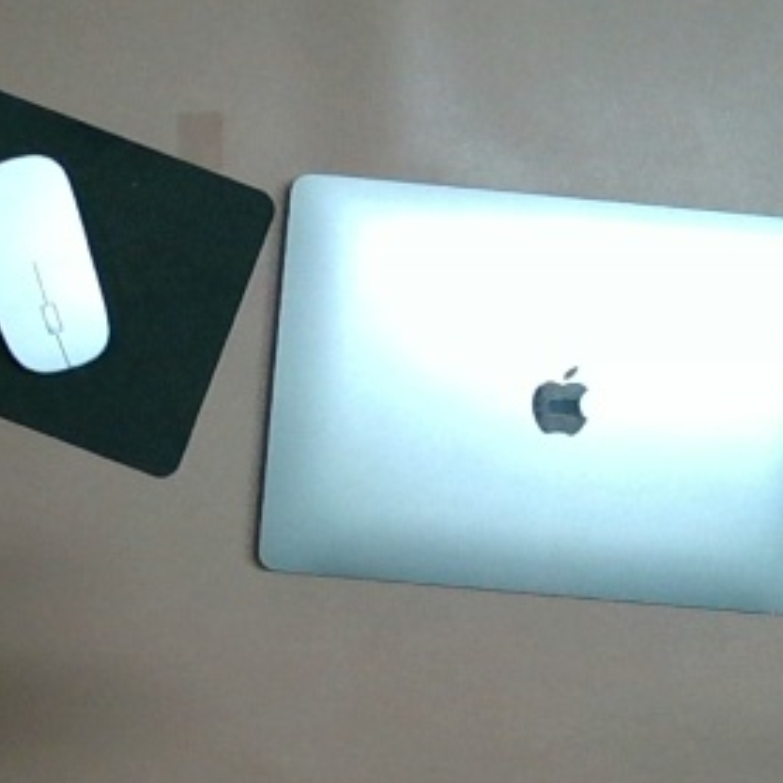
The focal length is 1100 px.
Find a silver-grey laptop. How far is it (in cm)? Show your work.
Position in the image: (570, 398)
Edge pixels: (540, 589), (577, 202)
Span in pixels = sqrt((577 - 540)^2 + (589 - 202)^2) = 389 px
Physical span ≈ 20.7 cm
Distance from the camera = focal length * physical span / span in pixels = 1100 * 20.7 / 389 = 58.5 cm
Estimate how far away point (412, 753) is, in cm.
61.2
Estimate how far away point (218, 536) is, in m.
0.599
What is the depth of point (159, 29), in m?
0.570
